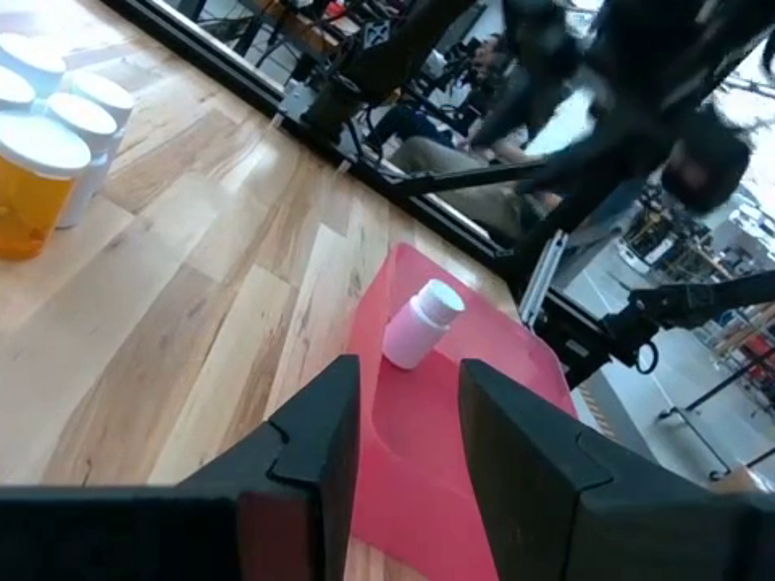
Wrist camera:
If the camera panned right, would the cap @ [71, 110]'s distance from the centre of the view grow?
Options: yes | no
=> yes
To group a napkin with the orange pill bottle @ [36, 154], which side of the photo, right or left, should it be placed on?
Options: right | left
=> left
